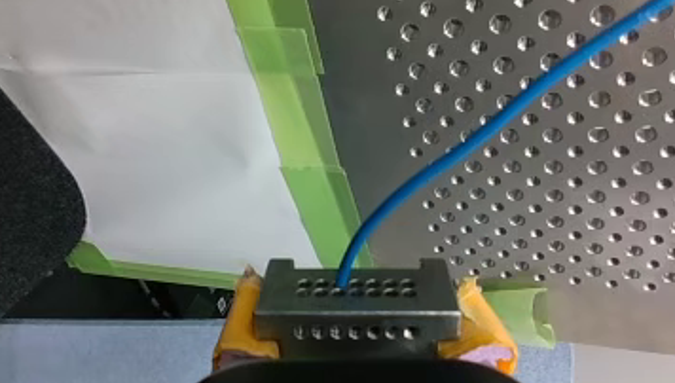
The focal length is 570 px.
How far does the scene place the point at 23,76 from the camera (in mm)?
423

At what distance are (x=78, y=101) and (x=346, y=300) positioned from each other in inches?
14.09

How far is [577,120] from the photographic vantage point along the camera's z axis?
27.1 centimetres

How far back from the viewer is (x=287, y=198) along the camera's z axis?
381 mm

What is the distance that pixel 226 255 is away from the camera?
18.20 inches

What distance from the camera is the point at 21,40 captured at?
15.43 inches

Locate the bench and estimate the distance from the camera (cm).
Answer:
(605,213), 30.1 cm

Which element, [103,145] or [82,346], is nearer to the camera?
[103,145]

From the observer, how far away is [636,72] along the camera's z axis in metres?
0.244

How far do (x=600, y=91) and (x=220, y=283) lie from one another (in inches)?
13.85

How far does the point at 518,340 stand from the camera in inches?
15.30

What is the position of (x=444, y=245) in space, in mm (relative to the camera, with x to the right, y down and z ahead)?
(68, 35, 362)

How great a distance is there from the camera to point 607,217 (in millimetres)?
302

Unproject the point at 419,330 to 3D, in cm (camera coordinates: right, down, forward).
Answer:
(1.7, 2.8, 11.3)

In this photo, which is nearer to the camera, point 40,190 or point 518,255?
point 518,255

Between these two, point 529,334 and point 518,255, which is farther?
point 529,334

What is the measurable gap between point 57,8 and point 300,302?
1.030ft

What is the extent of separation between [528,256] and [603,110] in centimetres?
11.3
